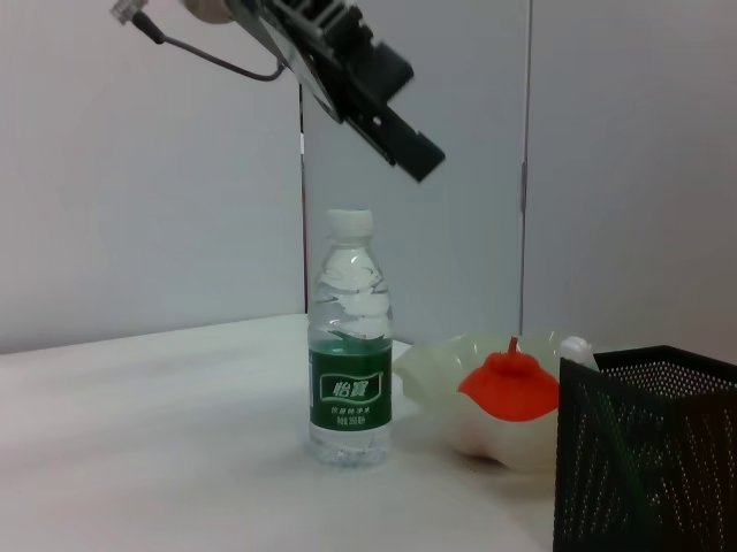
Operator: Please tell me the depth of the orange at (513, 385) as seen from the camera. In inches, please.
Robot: Roughly 19.5 in
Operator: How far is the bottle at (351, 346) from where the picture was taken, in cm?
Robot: Roughly 47.1 cm
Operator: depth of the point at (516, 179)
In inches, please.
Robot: Roughly 26.5 in
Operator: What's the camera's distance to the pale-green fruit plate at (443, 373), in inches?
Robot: Roughly 23.3 in
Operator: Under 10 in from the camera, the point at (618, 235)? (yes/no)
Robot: No
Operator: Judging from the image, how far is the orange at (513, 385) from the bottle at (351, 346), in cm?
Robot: Roughly 12.0 cm
